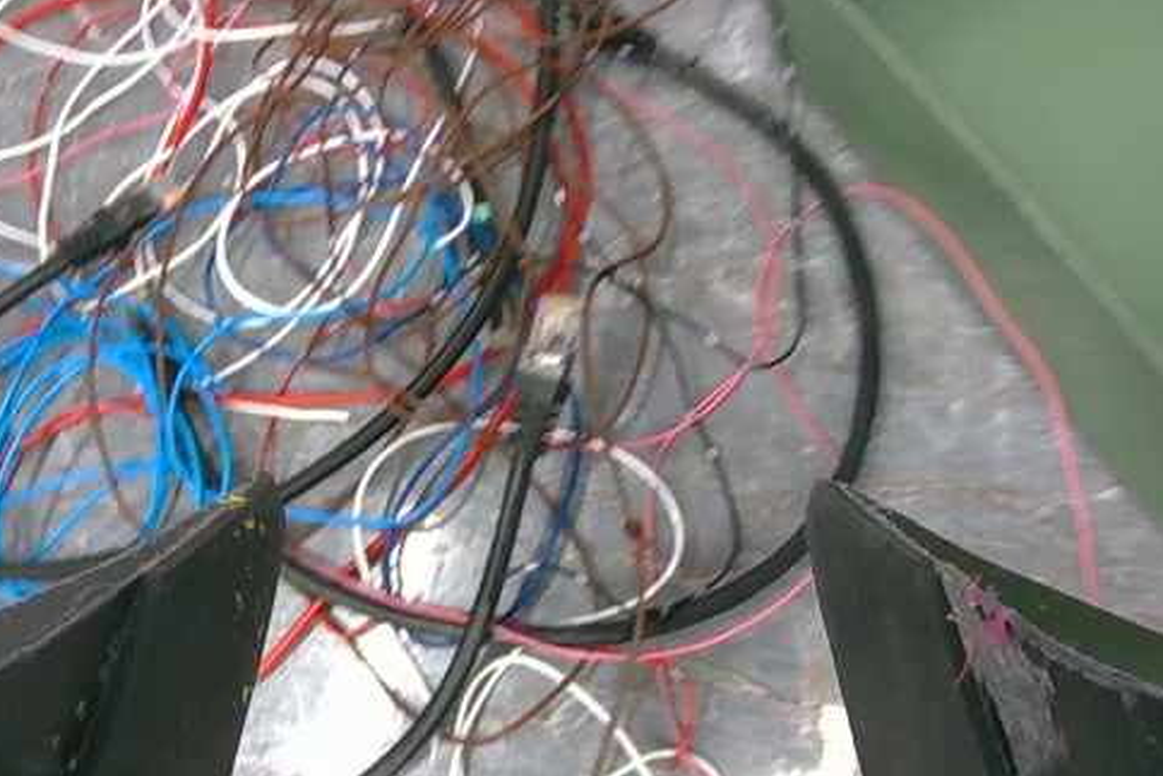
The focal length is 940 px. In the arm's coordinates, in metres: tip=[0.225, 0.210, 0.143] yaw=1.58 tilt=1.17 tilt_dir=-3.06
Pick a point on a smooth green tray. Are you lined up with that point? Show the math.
Smooth green tray: pixel (1058, 25)
Going straight down, the gripper lands at: (619, 575)
Offset right in the image: about 0.143 m
Offset up in the image: about 0.166 m
Image right, in the arm's axes = (cos(yaw), sin(yaw)) = (cos(1.58), sin(1.58)) = (-0.009, 1.000)
Image up, in the arm's axes = (-sin(yaw), cos(yaw)) = (-1.000, -0.009)
Move = offset right * image right + offset up * image up = 0.143 * (-0.009, 1.000) + 0.166 * (-1.000, -0.009) = (-0.167, 0.142) m
Target = tip + move = (0.225, 0.210) + (-0.167, 0.142) = (0.058, 0.352) m
Length of the move = sqrt((-0.167)^2 + 0.142^2) = 0.219 m
Lined up (within 0.02 m)? 0.219 >= 0.02, so no
